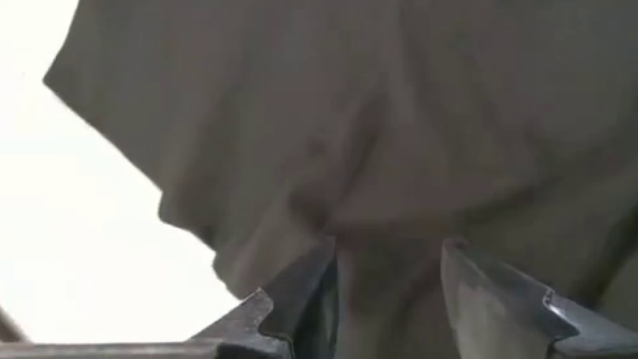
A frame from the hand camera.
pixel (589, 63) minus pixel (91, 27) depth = -0.104 metres.
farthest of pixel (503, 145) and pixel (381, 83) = Pixel (381, 83).
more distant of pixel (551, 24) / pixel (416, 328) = Pixel (416, 328).
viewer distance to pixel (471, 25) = 0.126 metres.
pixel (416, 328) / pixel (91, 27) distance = 0.204 metres.
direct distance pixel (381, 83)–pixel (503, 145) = 0.045 metres.
